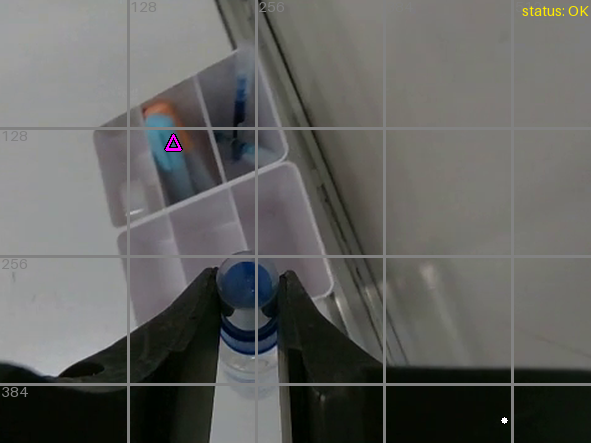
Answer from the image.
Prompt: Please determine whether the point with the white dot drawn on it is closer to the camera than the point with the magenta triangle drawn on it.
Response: Yes.

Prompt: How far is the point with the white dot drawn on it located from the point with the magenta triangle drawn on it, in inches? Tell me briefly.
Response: Straight line: 14.4 in.

